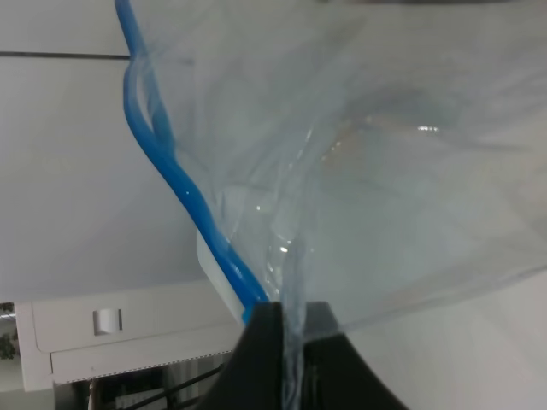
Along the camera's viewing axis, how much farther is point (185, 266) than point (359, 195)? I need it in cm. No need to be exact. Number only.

55

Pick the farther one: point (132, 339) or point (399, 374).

point (132, 339)

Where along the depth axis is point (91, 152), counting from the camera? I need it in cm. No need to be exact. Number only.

72

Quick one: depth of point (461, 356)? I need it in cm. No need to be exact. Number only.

31

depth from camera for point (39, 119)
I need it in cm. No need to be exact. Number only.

68

